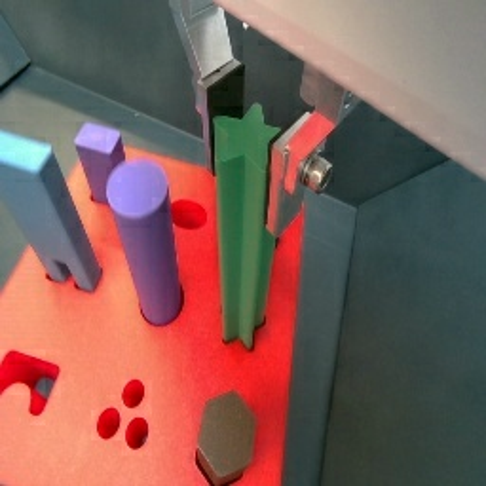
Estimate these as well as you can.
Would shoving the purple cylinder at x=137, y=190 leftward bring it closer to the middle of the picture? no
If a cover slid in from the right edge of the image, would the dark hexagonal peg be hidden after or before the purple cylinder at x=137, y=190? before
